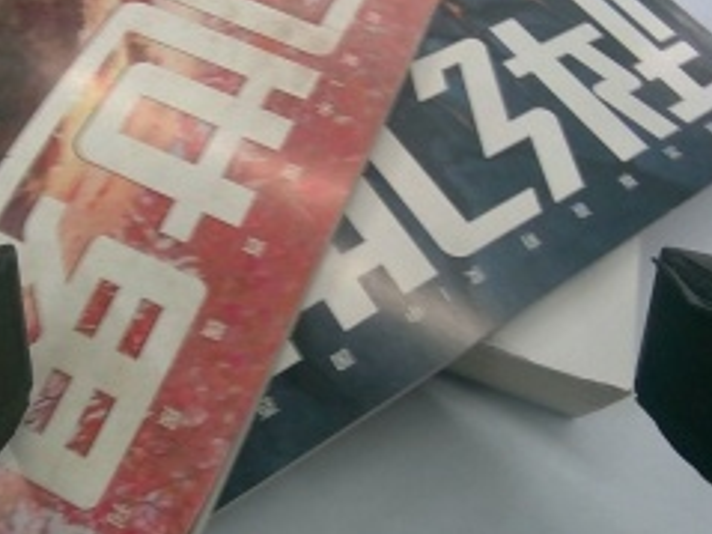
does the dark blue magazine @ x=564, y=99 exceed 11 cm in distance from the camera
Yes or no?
yes
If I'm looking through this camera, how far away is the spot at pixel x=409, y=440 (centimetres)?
12.7 cm
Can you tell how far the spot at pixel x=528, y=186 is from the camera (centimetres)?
12.5 cm
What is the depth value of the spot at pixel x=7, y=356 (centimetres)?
7.2 cm
